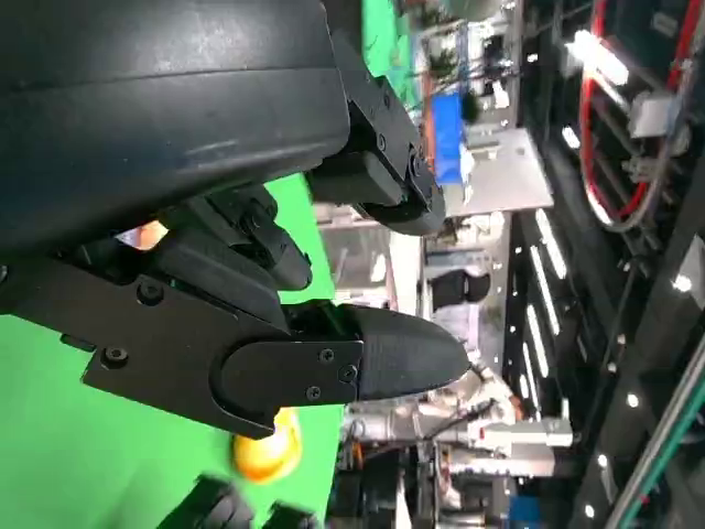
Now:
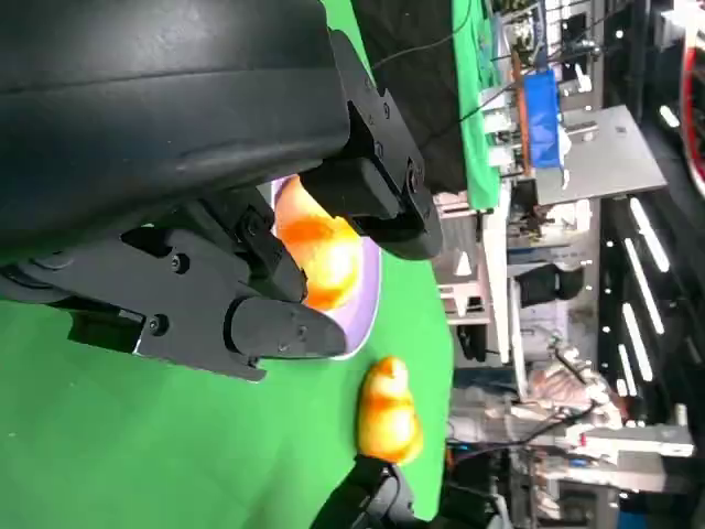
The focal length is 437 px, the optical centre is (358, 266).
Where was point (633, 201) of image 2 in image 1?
[538, 212]
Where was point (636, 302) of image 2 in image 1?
[538, 304]
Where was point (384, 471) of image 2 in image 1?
[220, 493]
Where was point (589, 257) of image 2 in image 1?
[500, 261]
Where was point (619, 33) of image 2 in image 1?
[532, 58]
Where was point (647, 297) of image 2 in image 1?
[547, 300]
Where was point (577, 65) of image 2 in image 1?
[496, 82]
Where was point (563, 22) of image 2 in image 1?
[484, 40]
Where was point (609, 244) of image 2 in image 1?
[517, 250]
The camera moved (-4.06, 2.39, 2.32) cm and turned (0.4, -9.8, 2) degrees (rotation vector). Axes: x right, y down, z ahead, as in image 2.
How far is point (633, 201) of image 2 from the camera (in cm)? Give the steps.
Same point in image 1: (538, 212)
Lens distortion: small
Without the rotation = (538, 212) rotated by (-0.4, 9.8, -2) degrees = (631, 202)
Shift in x = 631 − 633 = -2 px, too small to triangulate
Depth by eye ≈ 545.9 cm
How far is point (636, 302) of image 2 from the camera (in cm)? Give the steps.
Same point in image 1: (538, 304)
Lens distortion: small
Without the rotation = (538, 304) rotated by (-0.4, 9.8, -2) degrees = (635, 302)
Shift in x = 635 − 636 = -1 px, too small to triangulate
Depth by eye ≈ 541.2 cm
